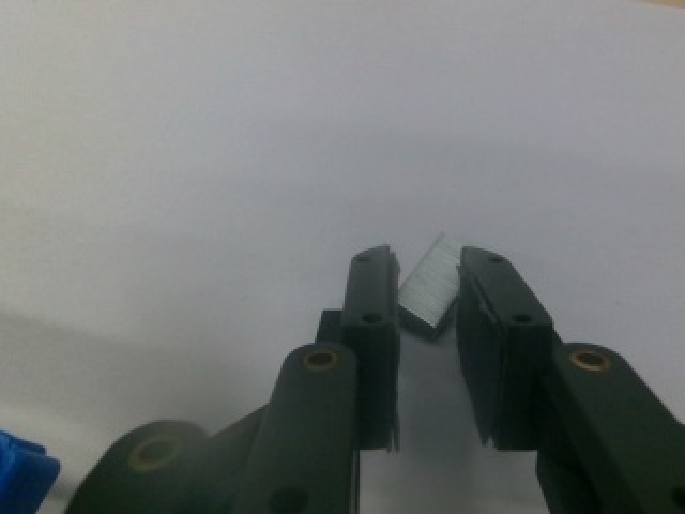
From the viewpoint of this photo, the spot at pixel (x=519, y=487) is 9.2 cm away.
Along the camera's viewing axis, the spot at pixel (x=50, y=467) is 7.4 cm out.
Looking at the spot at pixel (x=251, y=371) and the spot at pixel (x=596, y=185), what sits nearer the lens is the spot at pixel (x=251, y=371).
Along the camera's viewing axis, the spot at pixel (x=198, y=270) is 12.3 cm out.
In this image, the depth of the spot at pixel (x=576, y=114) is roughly 14.7 cm.
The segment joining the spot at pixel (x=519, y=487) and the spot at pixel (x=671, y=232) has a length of 8.3 cm.
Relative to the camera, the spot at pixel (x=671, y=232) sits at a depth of 12.1 cm.
